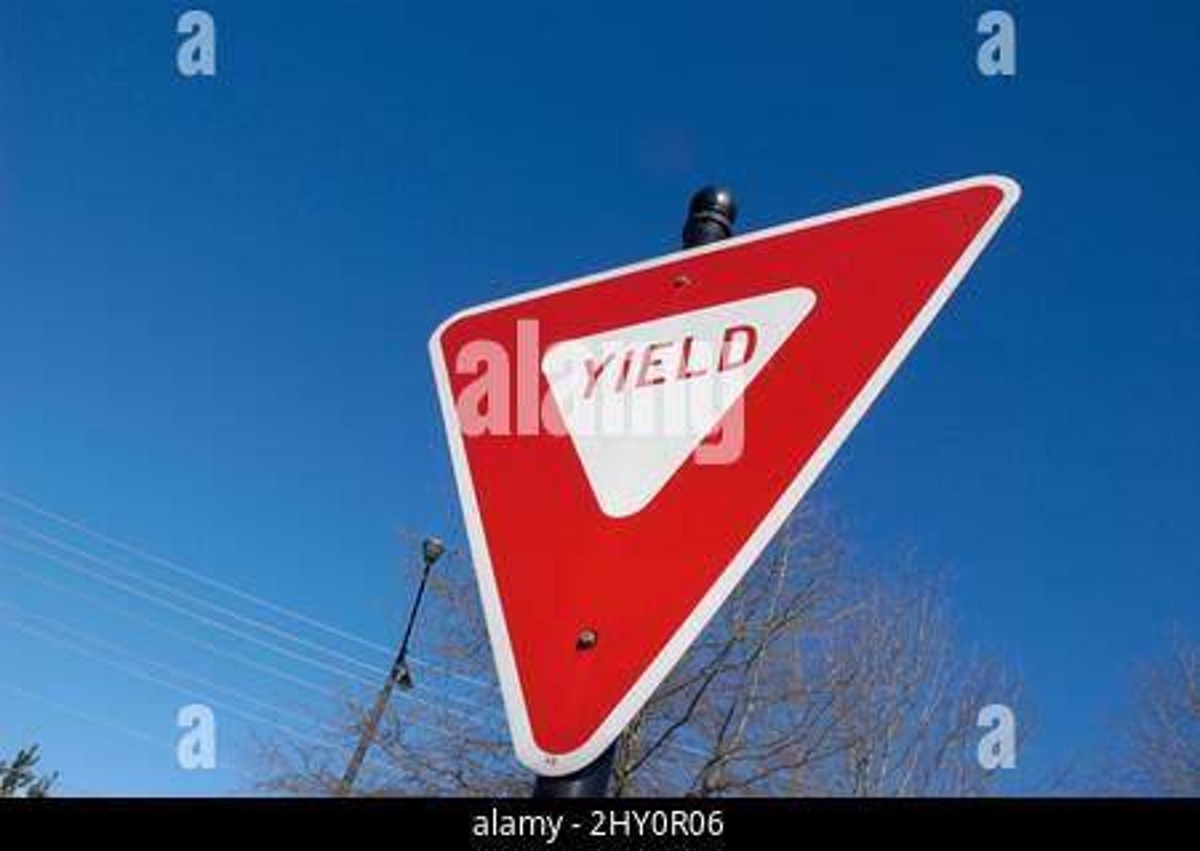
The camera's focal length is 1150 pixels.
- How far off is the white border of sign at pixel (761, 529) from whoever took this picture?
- approx. 43 in
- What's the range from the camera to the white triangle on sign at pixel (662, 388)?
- approx. 47 in
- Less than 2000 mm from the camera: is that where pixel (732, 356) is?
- yes
